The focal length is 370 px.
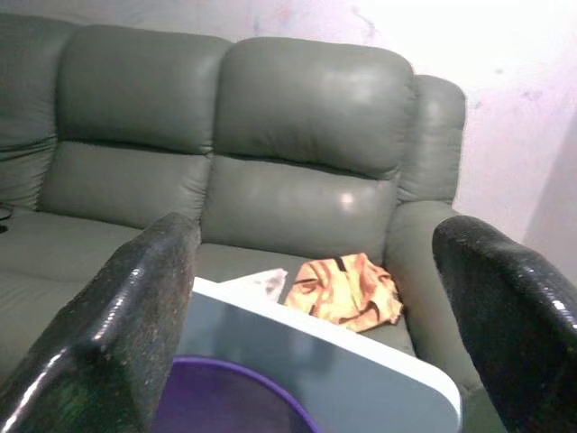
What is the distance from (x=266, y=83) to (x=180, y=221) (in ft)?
2.974

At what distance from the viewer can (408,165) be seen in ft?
3.127

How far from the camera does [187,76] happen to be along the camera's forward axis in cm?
97.7

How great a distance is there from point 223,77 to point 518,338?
3.331 feet

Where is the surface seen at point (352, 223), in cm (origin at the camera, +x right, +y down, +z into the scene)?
(16.2, 2.9, 91.6)

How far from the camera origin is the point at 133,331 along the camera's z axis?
0.061 m

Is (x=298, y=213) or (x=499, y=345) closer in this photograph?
(x=499, y=345)

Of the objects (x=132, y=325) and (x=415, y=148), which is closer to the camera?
(x=132, y=325)

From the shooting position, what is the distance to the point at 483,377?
0.079m

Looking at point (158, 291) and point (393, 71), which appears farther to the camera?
point (393, 71)

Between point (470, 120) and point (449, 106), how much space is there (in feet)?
0.669

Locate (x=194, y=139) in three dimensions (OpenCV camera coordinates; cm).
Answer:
(-25.4, -19.6, 100.0)

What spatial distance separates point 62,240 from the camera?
883 mm

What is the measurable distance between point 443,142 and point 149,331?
1010 mm

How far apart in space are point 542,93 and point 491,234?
1261mm

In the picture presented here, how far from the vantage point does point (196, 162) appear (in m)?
1.014

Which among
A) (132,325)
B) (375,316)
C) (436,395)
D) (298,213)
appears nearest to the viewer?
(132,325)

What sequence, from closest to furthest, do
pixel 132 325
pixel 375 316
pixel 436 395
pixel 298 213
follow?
pixel 132 325 → pixel 436 395 → pixel 375 316 → pixel 298 213

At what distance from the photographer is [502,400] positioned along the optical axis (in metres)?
0.072

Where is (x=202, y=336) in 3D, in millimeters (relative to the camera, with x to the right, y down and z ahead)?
(-99, 146, 427)

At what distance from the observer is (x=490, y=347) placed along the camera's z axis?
2.97 inches

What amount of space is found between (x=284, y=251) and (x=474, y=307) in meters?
0.857

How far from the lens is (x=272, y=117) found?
36.79 inches
